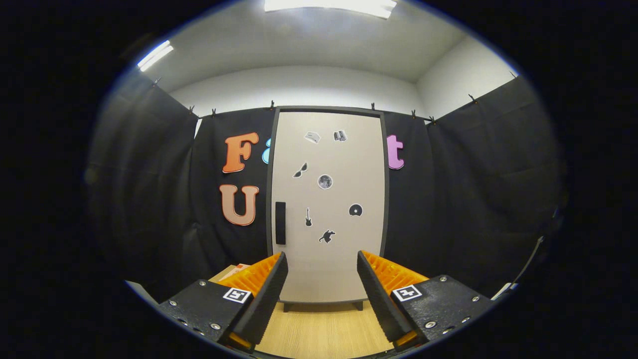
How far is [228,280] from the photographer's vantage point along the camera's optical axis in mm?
81

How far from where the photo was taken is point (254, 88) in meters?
1.293

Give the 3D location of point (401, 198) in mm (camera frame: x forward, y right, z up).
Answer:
(1070, 564, -99)

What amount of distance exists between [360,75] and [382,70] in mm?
421

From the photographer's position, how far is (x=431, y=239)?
103.6cm

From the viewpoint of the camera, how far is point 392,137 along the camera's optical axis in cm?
112.6

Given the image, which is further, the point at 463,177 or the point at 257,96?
the point at 257,96

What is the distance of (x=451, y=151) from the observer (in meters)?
0.940

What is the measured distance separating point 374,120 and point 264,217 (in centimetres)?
85.2

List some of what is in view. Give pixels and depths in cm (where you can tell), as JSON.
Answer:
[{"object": "light wooden floor", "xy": [319, 331]}, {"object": "black vertical handle", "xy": [280, 223], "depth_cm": 44.7}, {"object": "cable", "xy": [526, 267]}, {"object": "shoe cabinet", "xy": [326, 149], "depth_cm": 48.7}]

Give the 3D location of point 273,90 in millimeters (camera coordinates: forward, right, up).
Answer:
(1330, -495, 1106)

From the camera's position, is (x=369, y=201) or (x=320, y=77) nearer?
(x=369, y=201)

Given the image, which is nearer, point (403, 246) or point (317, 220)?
point (317, 220)

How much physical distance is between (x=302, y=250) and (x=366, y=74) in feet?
7.111

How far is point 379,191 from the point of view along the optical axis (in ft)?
1.587

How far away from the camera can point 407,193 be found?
107.5cm

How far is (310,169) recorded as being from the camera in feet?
1.574

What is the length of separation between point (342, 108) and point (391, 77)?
1896 mm
